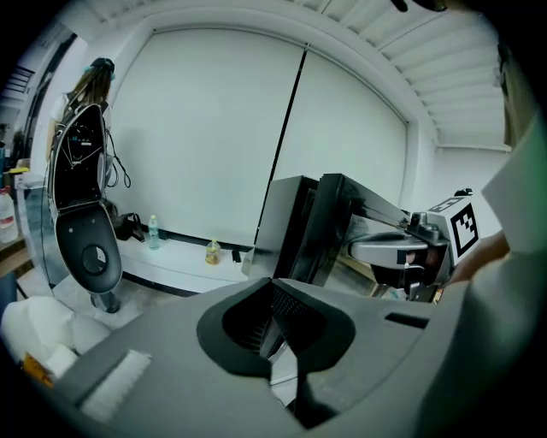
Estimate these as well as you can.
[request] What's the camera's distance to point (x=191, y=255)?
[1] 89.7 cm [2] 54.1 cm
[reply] 1
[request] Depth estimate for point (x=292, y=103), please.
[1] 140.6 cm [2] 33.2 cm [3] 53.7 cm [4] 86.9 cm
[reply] 4
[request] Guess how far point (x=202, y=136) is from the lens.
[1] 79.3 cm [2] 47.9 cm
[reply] 1
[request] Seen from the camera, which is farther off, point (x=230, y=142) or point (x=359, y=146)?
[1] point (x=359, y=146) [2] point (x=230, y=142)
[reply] 1
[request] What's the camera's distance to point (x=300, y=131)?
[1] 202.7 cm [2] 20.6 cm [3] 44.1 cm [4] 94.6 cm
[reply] 4
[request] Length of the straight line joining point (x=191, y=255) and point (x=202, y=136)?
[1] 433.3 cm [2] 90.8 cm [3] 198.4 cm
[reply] 2
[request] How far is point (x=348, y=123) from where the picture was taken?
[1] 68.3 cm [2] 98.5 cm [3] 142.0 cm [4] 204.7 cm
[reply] 2
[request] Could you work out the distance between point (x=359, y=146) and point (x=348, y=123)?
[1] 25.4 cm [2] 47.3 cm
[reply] 1
